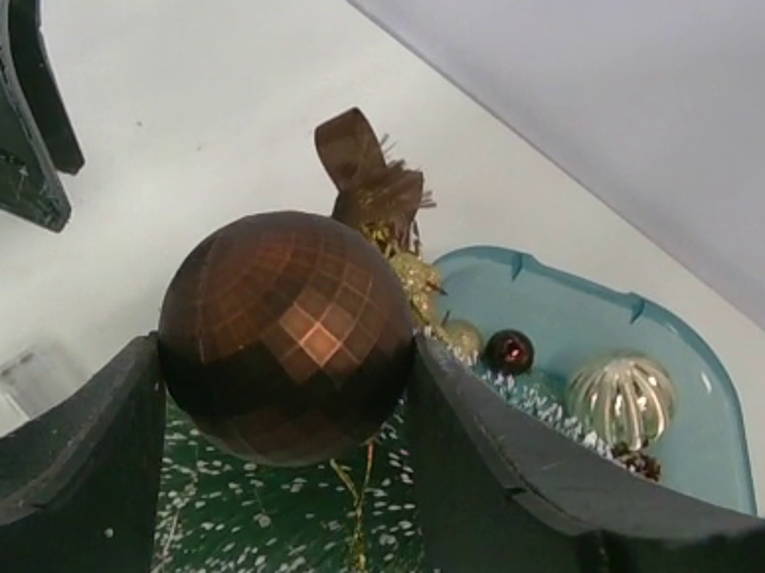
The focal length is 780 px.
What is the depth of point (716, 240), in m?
0.720
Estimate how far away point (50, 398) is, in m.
0.506
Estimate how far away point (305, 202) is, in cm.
66.2
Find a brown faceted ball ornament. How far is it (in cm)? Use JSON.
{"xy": [287, 321], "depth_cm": 12.8}
